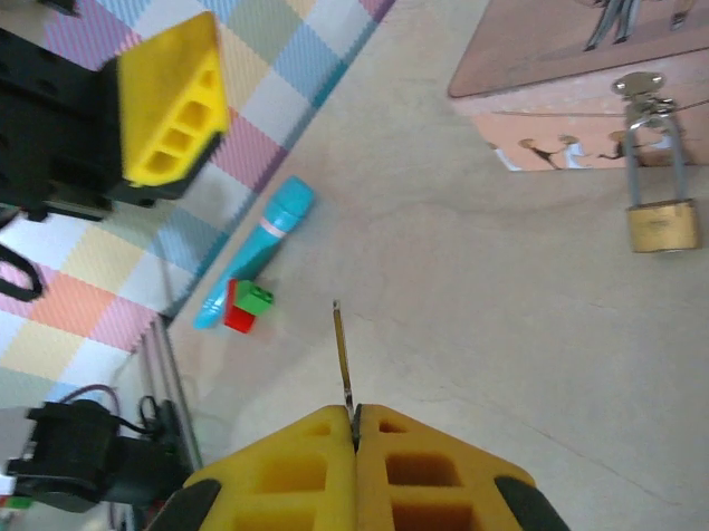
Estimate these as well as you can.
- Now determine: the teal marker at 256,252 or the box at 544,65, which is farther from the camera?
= teal marker
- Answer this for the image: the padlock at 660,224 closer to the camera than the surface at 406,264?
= yes
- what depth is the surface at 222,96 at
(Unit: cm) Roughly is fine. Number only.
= 16
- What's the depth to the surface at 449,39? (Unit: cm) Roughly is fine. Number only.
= 50
